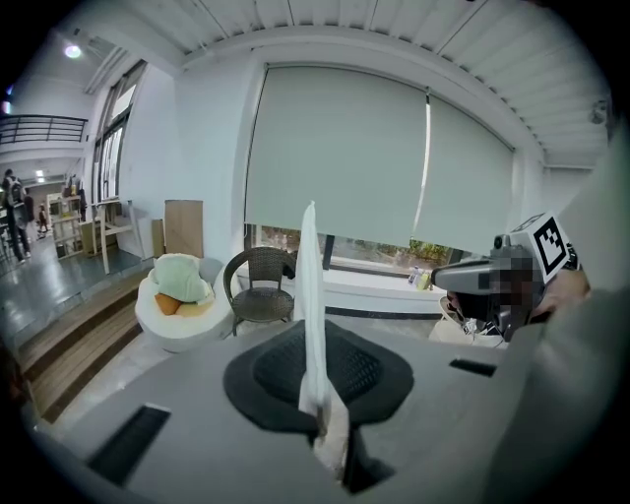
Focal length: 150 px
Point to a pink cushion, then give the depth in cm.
no pink cushion in this image

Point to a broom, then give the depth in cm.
not in the image

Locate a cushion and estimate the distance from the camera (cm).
<180, 279>, 91.0 centimetres

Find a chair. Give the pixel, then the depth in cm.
<261, 290>, 112.9 centimetres

